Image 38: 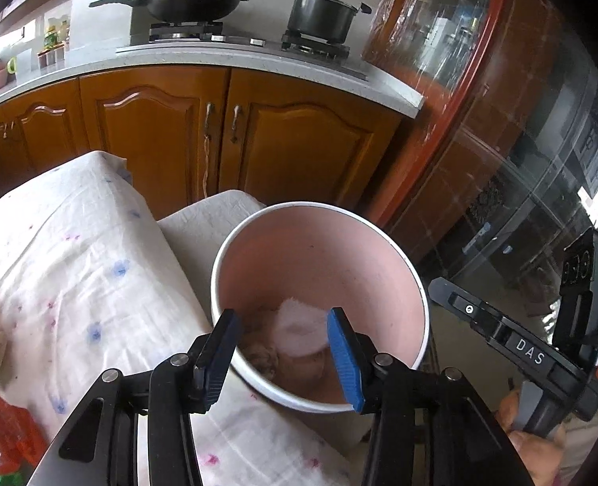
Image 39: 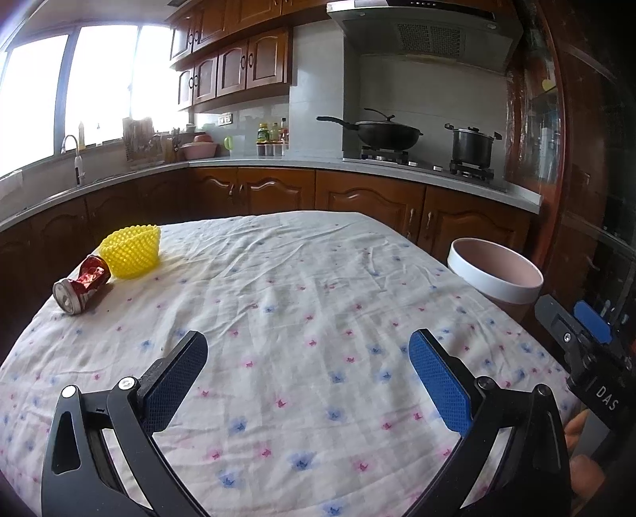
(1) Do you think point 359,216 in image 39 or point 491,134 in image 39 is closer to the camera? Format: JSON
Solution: {"result": "point 359,216 in image 39"}
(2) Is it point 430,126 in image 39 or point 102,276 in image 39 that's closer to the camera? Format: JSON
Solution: {"result": "point 102,276 in image 39"}
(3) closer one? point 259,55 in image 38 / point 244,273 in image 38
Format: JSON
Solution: {"result": "point 244,273 in image 38"}
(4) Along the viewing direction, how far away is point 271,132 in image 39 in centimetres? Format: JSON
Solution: {"result_cm": 155.8}
